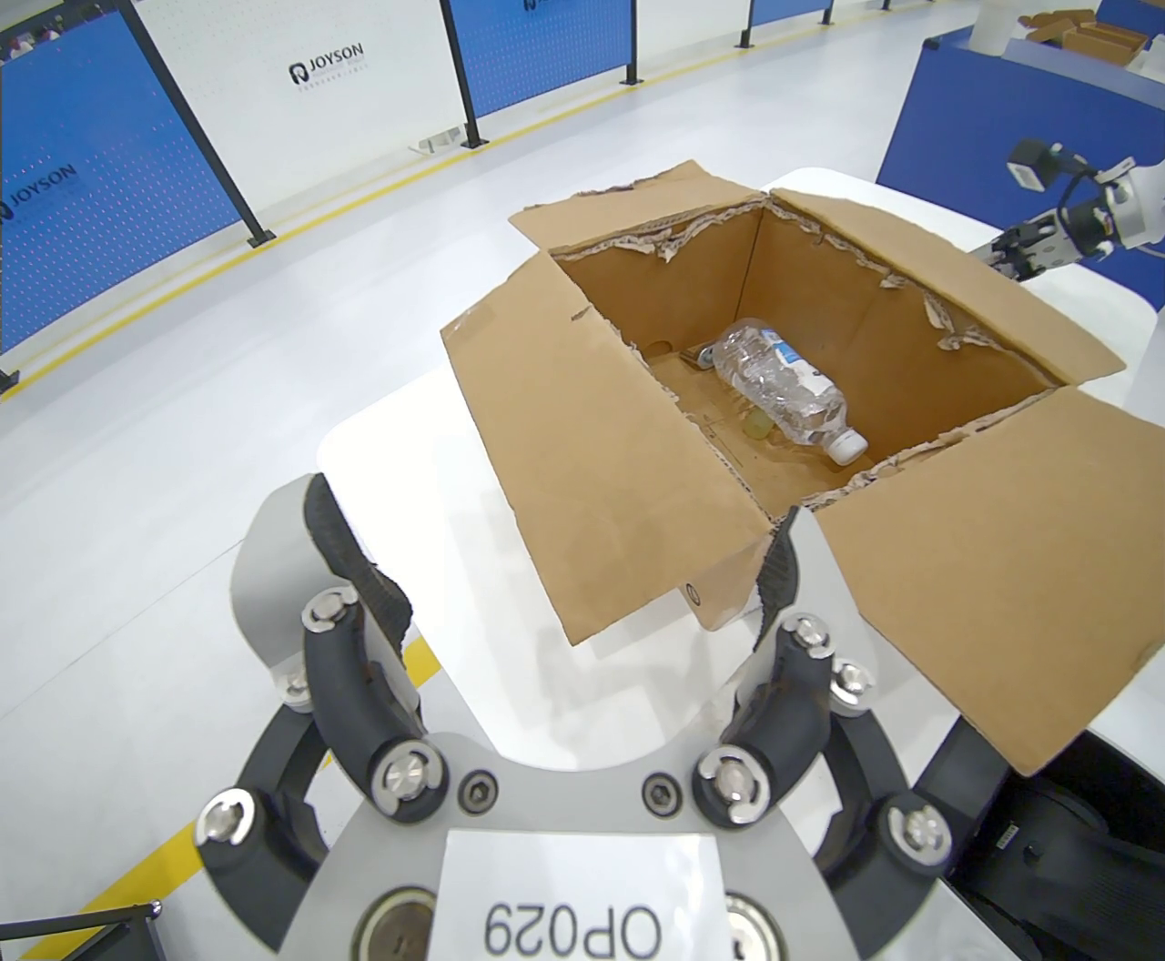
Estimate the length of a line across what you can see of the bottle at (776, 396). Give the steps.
Actual size ~ 18.0 cm
Endpoints: (716, 344), (852, 462)
Apparent size = sqrt((852 - 716)**2 + (462 - 344)**2) = 180 px
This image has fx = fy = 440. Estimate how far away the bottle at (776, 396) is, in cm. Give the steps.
Depth = focal length * actual size / apparent size = 440 * 18.0 / 180 = 44.0 cm
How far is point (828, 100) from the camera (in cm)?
261.0
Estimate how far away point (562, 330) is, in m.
0.313
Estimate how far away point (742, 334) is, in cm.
45.4
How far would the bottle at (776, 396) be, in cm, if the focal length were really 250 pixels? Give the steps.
Depth = focal length * actual size / apparent size = 250 * 18.0 / 180 = 25.0 cm
